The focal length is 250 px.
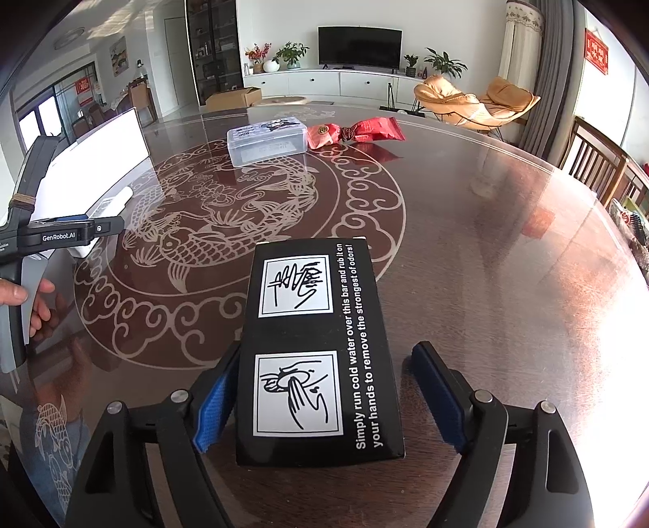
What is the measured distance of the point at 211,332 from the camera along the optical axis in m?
0.131

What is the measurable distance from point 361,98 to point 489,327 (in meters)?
2.841

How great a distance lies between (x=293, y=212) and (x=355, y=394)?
0.500 feet

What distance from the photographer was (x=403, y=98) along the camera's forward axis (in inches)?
78.77

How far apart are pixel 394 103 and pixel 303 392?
2827 mm

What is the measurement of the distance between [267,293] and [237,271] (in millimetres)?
61

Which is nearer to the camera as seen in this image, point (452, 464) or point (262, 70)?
point (452, 464)

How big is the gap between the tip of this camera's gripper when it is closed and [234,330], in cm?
5.5

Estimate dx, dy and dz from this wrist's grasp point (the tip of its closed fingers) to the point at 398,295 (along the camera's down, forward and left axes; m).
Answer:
(-0.026, 0.016, -0.041)

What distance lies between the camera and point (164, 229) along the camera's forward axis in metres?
0.190

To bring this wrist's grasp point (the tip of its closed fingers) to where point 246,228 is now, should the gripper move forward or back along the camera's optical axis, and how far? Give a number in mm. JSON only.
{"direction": "forward", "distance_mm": 55}

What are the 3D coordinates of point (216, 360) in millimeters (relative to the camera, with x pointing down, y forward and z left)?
(44, 121, 61)

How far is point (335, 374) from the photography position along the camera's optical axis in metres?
0.086

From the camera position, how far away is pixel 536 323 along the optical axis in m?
0.129

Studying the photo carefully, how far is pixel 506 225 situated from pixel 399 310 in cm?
15.6

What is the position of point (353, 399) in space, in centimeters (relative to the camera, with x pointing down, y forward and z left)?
(4.2, 8.0, -0.9)

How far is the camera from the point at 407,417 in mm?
103

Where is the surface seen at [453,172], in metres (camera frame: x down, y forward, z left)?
(-0.124, 0.247, -0.146)

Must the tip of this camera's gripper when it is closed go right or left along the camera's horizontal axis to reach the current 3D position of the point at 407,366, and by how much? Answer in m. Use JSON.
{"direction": "right", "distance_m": 0.039}

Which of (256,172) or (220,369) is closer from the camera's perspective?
(220,369)

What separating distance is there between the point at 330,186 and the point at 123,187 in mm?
318

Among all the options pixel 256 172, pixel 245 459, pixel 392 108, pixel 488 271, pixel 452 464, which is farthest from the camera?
pixel 392 108

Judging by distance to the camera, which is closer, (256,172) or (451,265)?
(451,265)

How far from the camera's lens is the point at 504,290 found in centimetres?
14.6

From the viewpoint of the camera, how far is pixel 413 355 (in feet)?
0.378

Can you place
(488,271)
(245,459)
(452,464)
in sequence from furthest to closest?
(488,271) > (452,464) > (245,459)

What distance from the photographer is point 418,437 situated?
9.6 cm
